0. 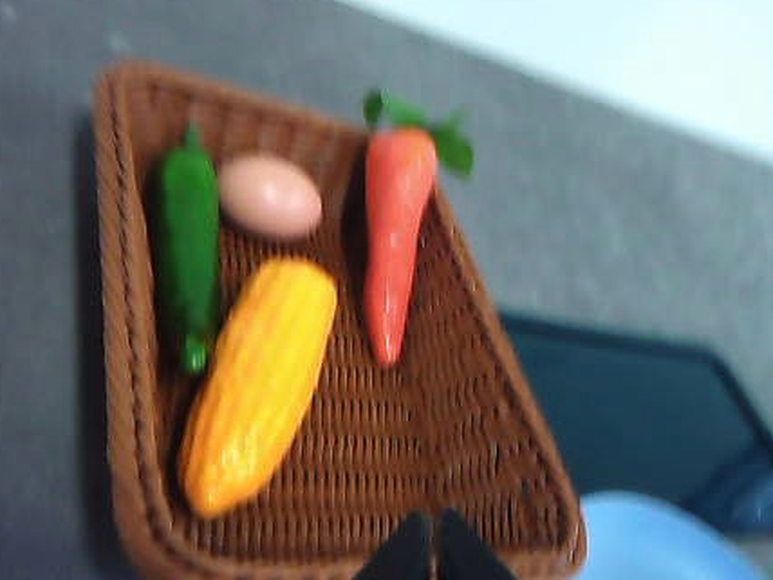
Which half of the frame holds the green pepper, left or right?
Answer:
left
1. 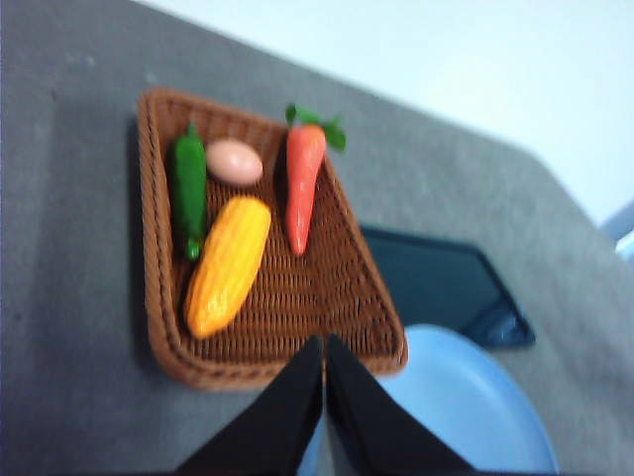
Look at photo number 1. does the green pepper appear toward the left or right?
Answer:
left
